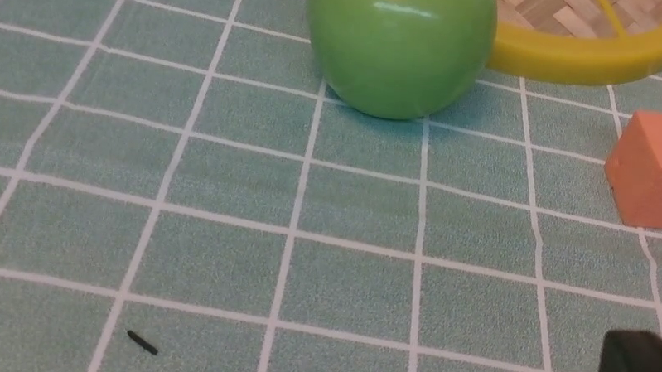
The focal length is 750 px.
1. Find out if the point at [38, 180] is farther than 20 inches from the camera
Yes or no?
no
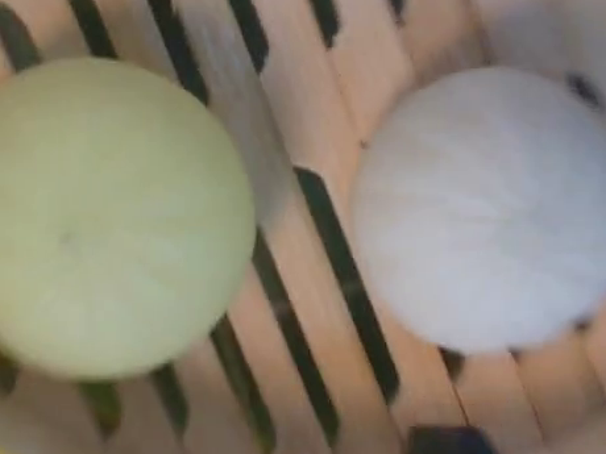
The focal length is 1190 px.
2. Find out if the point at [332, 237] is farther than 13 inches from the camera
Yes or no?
no
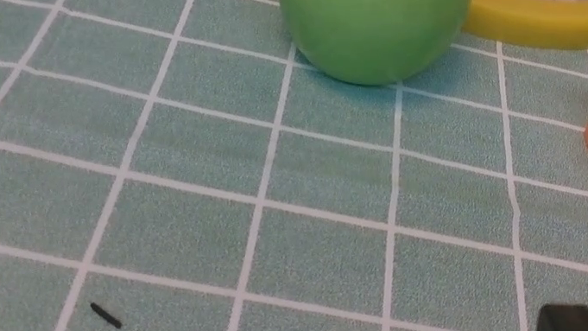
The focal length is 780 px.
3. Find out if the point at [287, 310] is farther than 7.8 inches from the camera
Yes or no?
yes
